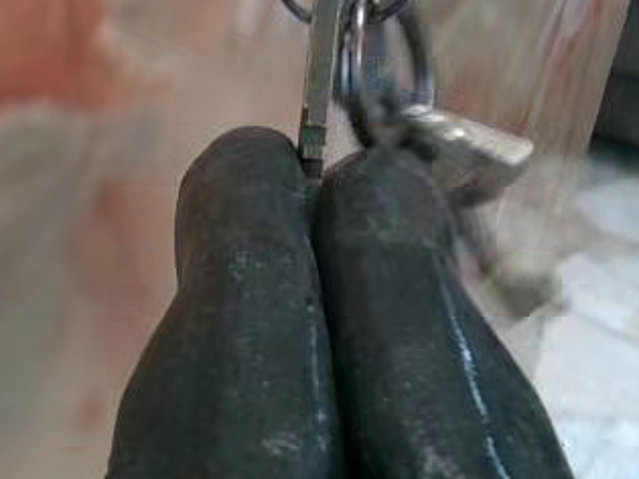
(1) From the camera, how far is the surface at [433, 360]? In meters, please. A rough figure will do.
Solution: ~0.06 meters
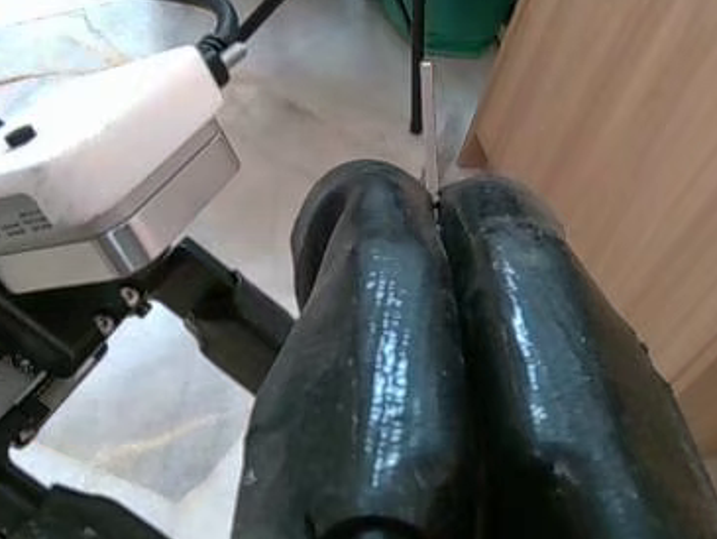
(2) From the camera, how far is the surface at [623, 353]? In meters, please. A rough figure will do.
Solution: ~0.06 meters
